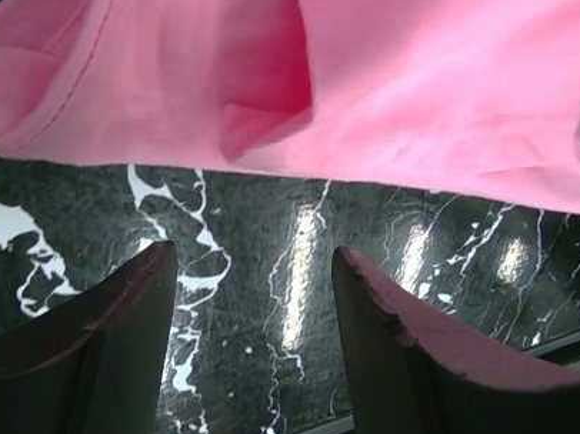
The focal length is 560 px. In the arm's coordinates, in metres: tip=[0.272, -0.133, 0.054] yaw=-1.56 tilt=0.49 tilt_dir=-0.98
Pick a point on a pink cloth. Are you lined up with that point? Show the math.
Pink cloth: at (403, 10)
Where the gripper would land: (199, 171)
Error right in the image ≈ 0.047 m
Error up in the image ≈ 0.057 m
Image right, in the arm's axes = (cos(yaw), sin(yaw)) = (cos(-1.56), sin(-1.56)) = (0.011, -1.000)
Image up, in the arm's axes = (-sin(yaw), cos(yaw)) = (1.000, 0.011)
Move = error right · image right + error up · image up = 0.047 · (0.011, -1.000) + 0.057 · (1.000, 0.011) = (0.058, -0.046) m
New position = tip + move = (0.272, -0.133) + (0.058, -0.046) = (0.330, -0.179) m
Distance to move = √(0.058² + (-0.046)²) = 0.074 m
Lined up (within 0.02 m)? 0.074 ≥ 0.02, so no
